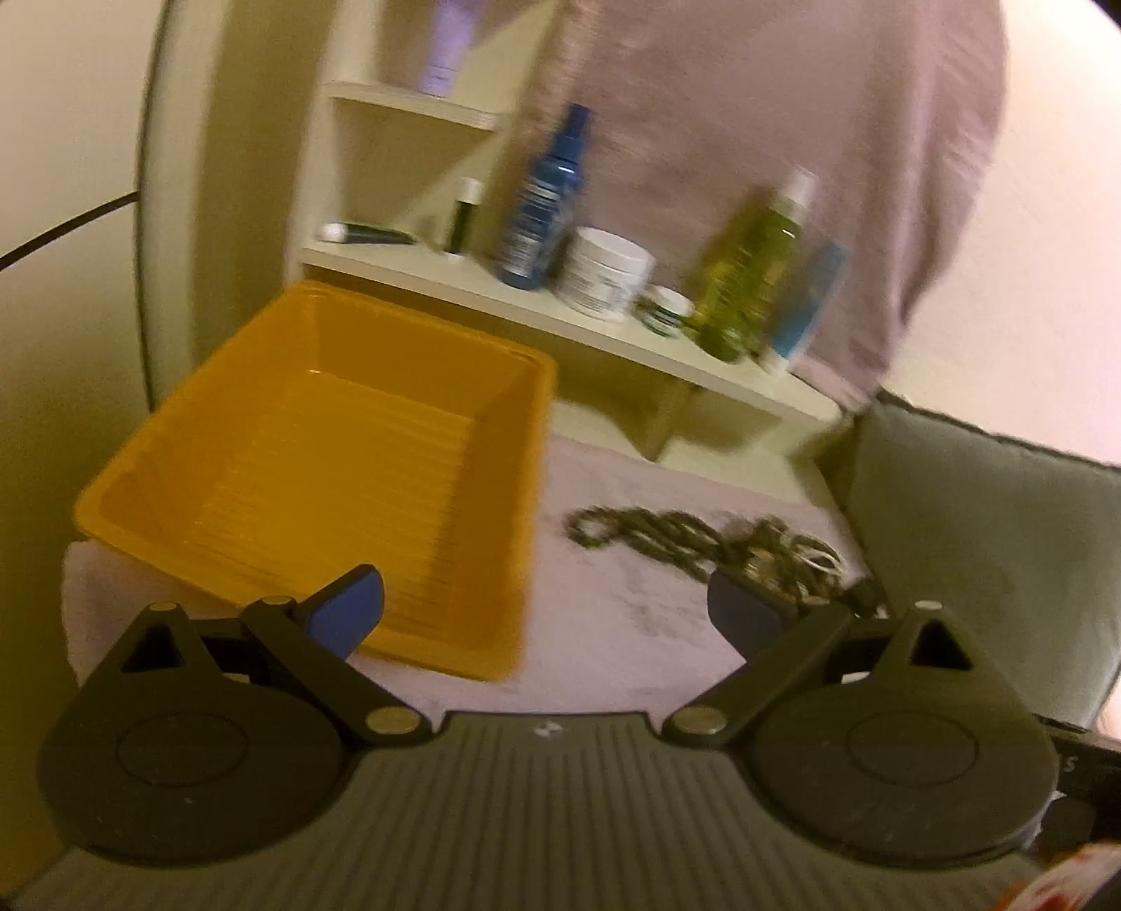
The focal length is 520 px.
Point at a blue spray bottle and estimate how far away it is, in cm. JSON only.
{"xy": [543, 216], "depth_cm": 38.6}
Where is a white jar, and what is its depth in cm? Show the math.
Location: (604, 273)
Endpoints: (566, 259), (639, 290)
Size in pixels = sqrt((639 - 566)**2 + (290 - 259)**2) = 79 px
Actual size ~ 6.8 cm
Distance from the camera = focal length * actual size / size in pixels = 520 * 6.8 / 79 = 44.8 cm
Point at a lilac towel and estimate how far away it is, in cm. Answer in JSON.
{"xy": [706, 96], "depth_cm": 36.8}
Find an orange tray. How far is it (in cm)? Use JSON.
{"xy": [352, 428], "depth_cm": 37.1}
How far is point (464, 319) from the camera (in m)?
0.446
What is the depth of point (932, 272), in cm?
46.0
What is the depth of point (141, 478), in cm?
20.2
